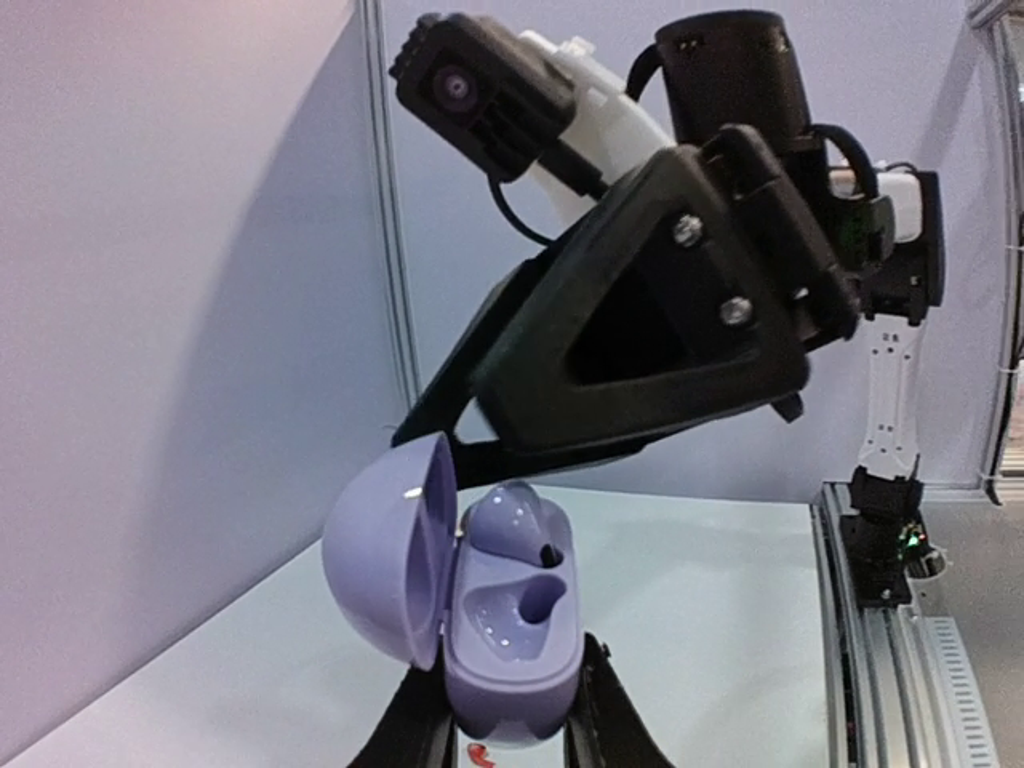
**Question:** The seated lilac earbud at (514, 524): how wide in mm?
**Answer:** 17 millimetres

**Question:** Which one's nearer, the seated lilac earbud at (514, 524) or the lilac charging case at (407, 580)?
**Answer:** The lilac charging case

**Question:** What's the spatial distance between the seated lilac earbud at (514, 524) and the lilac charging case at (407, 580) in mm?
**Answer:** 27 millimetres

